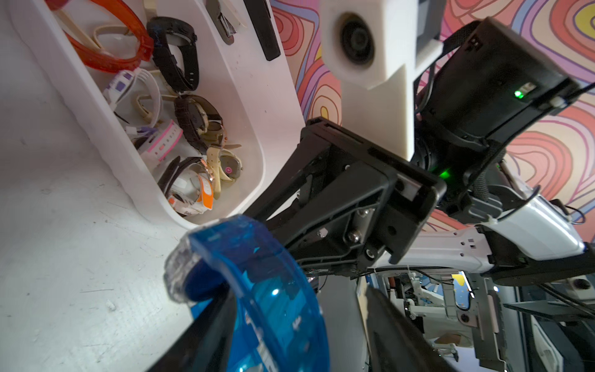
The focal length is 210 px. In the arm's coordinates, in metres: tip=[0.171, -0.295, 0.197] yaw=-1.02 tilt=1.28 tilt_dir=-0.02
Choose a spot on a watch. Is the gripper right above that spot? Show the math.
Watch: at (162, 26)
Going straight down, the gripper lands at: (107, 298)
Error right in the picture: about -0.055 m (measured in the arm's xy plane; from this camera angle, the point appears right of the landing spot)
Error up in the picture: about 0.236 m
Picture right, in the arm's axes = (cos(yaw), sin(yaw)) = (cos(-1.02), sin(-1.02)) = (0.523, -0.852)
Picture up, in the arm's axes = (-sin(yaw), cos(yaw)) = (0.852, 0.523)
Move = error right * picture right + error up * picture up = -0.055 * (0.523, -0.852) + 0.236 * (0.852, 0.523) = (0.172, 0.170) m
Goal = tip + move = (0.171, -0.295) + (0.172, 0.170) = (0.343, -0.125) m
Length of the move = sqrt(0.172^2 + 0.170^2) = 0.242 m
Lined up (within 0.02 m)? 0.242 >= 0.02, so no
